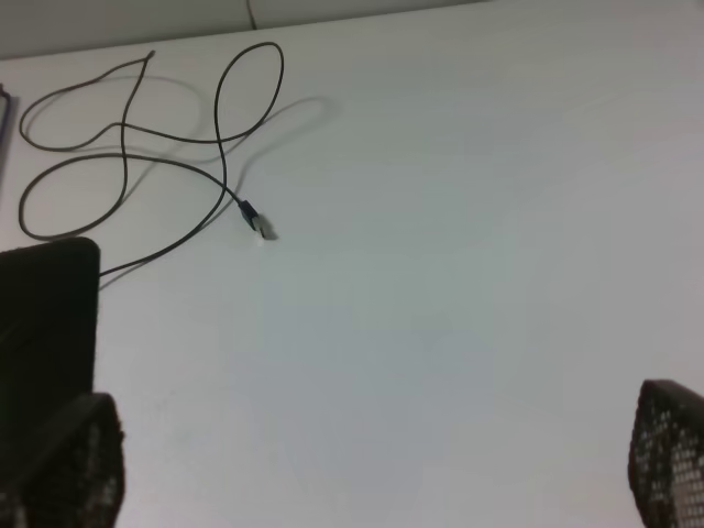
Comparing pixel (24,227) with pixel (455,502), the nearer to the camera is pixel (455,502).
Between pixel (1,92) and pixel (24,227), the distance is 163 millimeters.
Judging by eye, pixel (392,392) is 403 millimeters from the camera.
The distance from the camera to pixel (124,502) is 374 millimeters.
The z-distance from the camera to pixel (1,92) is 597 millimeters.
The estimated depth of pixel (66,224) from the camera is 510 millimeters.
In this image, the depth of pixel (40,40) is roughly 629 millimeters.
